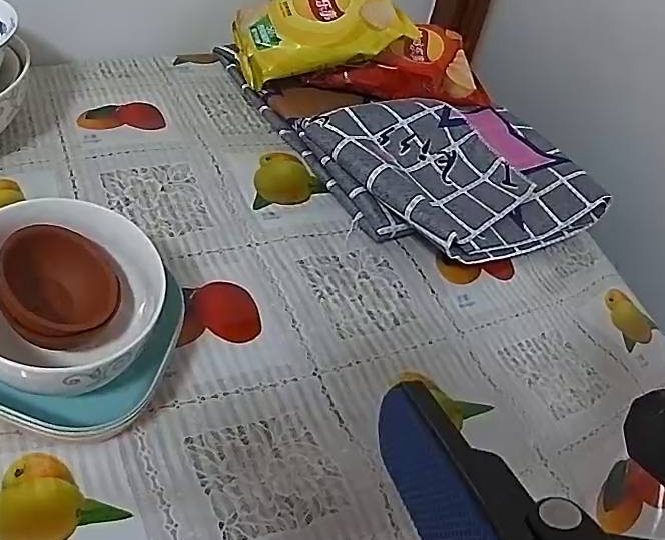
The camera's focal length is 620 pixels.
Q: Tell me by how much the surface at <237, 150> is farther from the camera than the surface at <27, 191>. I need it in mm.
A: The surface at <237, 150> is farther by 116 mm.
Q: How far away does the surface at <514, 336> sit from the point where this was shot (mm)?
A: Roughly 477 mm.
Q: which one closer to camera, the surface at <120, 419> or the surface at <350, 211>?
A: The surface at <120, 419> is closer.
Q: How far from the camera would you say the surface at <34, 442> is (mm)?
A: 308 mm.
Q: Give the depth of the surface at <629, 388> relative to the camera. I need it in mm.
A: The surface at <629, 388> sits about 457 mm away.
